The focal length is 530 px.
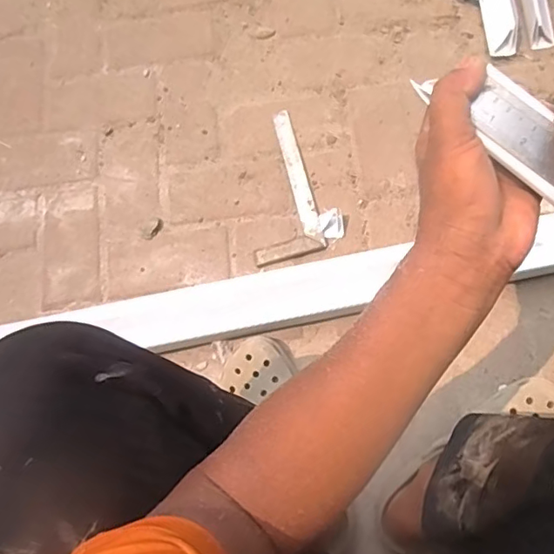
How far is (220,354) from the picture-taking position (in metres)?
0.795

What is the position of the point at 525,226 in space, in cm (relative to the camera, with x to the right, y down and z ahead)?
(15.9, -3.2, 32.5)

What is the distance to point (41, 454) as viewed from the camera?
0.343m

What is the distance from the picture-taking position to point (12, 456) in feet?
1.105

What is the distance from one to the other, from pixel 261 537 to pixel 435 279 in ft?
0.648

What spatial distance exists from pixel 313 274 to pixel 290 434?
47.4 centimetres

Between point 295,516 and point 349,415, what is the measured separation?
7.7 centimetres

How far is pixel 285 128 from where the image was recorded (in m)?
0.892

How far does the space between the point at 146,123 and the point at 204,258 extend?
275 mm

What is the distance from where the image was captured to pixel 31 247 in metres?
0.899

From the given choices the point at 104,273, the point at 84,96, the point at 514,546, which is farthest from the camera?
the point at 84,96

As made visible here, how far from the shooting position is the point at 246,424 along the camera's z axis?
377mm

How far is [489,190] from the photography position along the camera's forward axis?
1.013 ft

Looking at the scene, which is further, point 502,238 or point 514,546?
point 514,546

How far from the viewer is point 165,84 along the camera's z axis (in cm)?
96.0

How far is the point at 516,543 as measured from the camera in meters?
0.425

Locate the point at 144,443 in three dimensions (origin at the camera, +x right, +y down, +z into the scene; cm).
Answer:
(-8.9, 11.2, 37.6)

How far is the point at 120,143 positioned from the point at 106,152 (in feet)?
0.090

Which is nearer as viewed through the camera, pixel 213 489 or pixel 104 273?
pixel 213 489

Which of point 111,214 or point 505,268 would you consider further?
point 111,214

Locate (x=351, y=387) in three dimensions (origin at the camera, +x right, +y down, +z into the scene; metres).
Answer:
(0.048, 0.070, 0.340)

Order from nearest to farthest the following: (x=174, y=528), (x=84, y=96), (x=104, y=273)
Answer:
(x=174, y=528)
(x=104, y=273)
(x=84, y=96)

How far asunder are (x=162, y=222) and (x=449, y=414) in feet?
1.727
